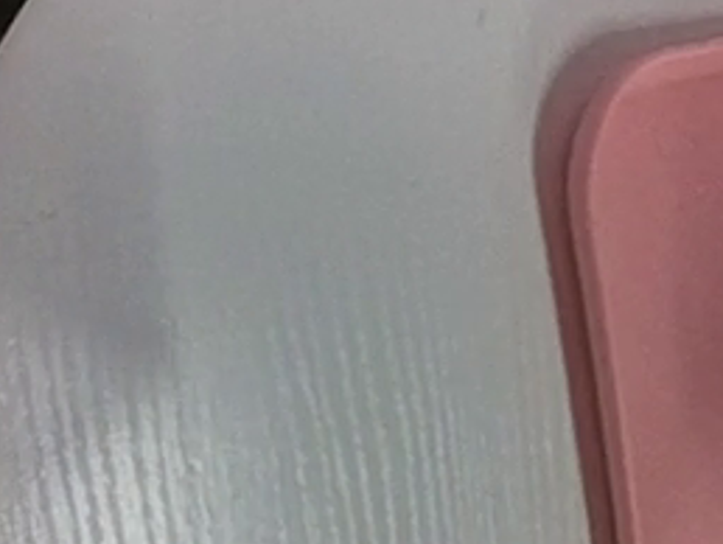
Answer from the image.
Looking at the spot at pixel (57,262) and the spot at pixel (404,430), what sits nearer the lens is the spot at pixel (57,262).
From where the picture was taken, the spot at pixel (107,298) is about 17.1 centimeters away.
In camera coordinates, the spot at pixel (631,290) has a depth of 23.0 centimeters.
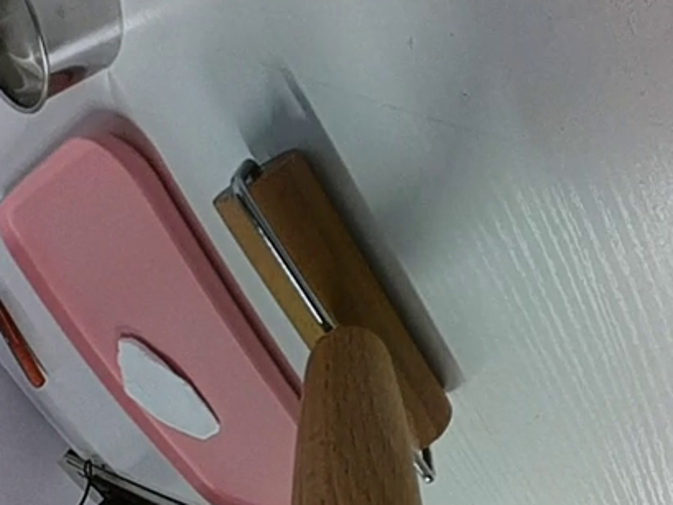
Looking at the spot at pixel (214,180) and the spot at pixel (277,361), what sits nearer the lens is the spot at pixel (214,180).
From where the picture was taken, the spot at pixel (165,451) is about 44.5 centimeters away.
In camera coordinates, the spot at pixel (553,32) has a depth of 10.7 centimeters.
